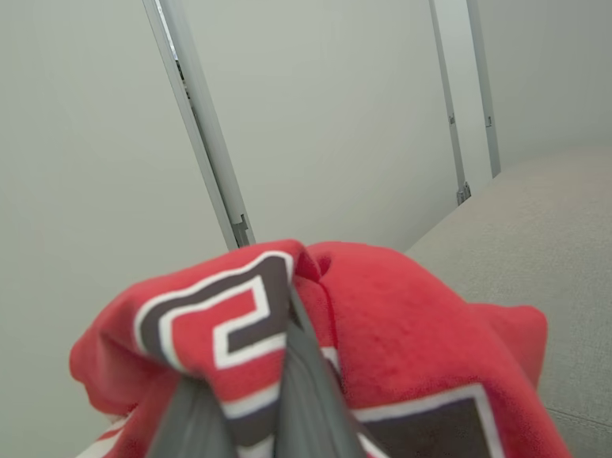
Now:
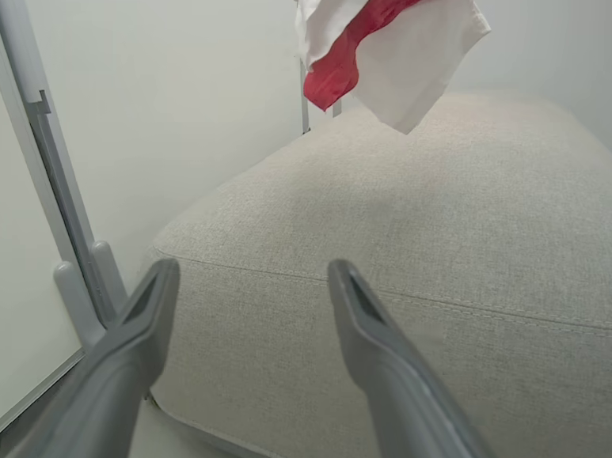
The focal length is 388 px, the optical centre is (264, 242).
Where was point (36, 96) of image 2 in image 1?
[238, 219]
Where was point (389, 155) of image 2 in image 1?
[527, 254]
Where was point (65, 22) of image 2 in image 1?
[256, 162]
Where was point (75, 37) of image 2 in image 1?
[262, 170]
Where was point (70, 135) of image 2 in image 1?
[260, 239]
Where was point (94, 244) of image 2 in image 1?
hidden
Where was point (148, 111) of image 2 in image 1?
[314, 208]
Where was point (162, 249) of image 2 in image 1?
hidden
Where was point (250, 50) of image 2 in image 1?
[398, 130]
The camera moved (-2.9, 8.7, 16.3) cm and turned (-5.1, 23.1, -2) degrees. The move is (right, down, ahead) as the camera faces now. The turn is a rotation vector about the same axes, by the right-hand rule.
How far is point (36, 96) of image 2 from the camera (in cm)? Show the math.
In image 1: (238, 219)
Lens distortion: small
With the camera's turn undone = (238, 219) rotated by (5.1, -23.1, 2) degrees = (67, 175)
Parallax in y = 175 - 96 = 79 px
Pixels from centre = 175 - 242 = -67 px
Depth = (focal length * move down - pixels from centre * move ahead) / parallax = (388 * 8.7 - (-67) * 16.3) / 79 = (3375.6 - (-1092.1)) / 79 = 4467.7 / 79 = 56.6 cm
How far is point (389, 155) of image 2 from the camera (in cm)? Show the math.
In image 1: (527, 254)
Lens distortion: small
With the camera's turn undone = (527, 254) rotated by (5.1, -23.1, 2) degrees = (340, 225)
Parallax in y = 225 - 155 = 70 px
Pixels from centre = 225 - 242 = -17 px
Depth = (focal length * move down - pixels from centre * move ahead) / parallax = (388 * 8.7 - (-17) * 16.3) / 70 = (3375.6 - (-277.1)) / 70 = 3652.7 / 70 = 52.2 cm
